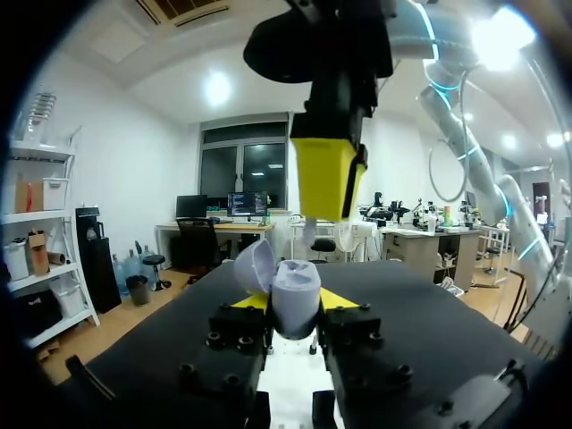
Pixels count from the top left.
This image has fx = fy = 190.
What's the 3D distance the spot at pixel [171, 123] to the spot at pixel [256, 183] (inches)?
71.9

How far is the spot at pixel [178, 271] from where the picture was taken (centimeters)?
236.1

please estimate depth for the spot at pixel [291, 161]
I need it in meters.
2.847

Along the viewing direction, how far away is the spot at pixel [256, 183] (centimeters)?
299.3

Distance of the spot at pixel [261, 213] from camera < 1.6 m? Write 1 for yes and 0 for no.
0

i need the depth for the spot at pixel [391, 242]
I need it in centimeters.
158.4

